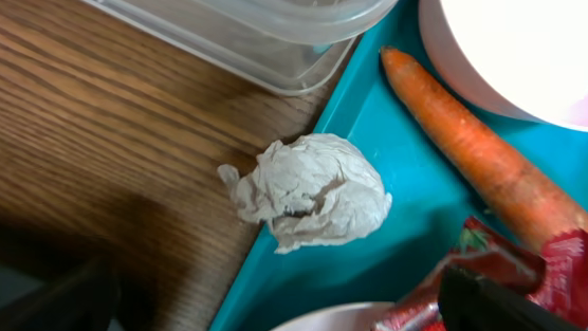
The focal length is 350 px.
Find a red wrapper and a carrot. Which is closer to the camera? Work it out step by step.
Red wrapper: pixel (552, 277), depth: about 11.2 cm
Carrot: pixel (529, 202), depth: about 14.0 cm
Comparison: 11.2 < 14.0
Answer: red wrapper
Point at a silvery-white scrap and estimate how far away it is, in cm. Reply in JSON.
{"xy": [313, 189], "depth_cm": 11.9}
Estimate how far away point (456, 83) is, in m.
0.143
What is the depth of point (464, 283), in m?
0.084
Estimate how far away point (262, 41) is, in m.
0.155
